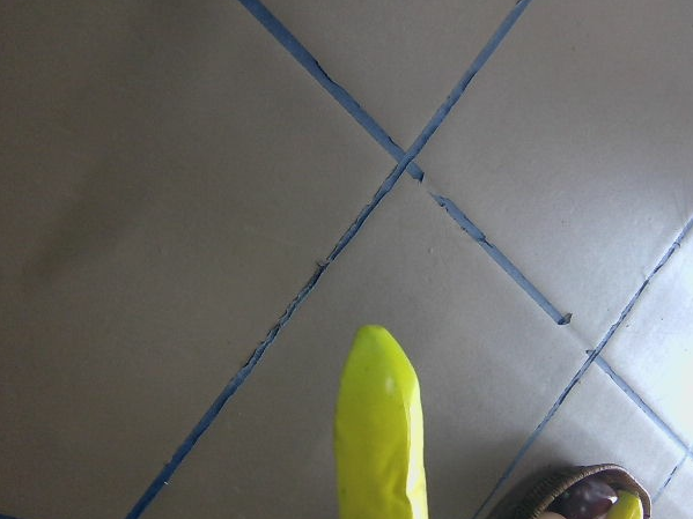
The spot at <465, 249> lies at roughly 20.1 in from the camera.
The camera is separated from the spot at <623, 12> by 19.9 in.
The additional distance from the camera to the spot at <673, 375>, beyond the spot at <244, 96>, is 16.3 in.
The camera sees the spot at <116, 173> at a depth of 13.6 in.
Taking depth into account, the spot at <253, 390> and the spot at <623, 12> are 19.1 in apart.
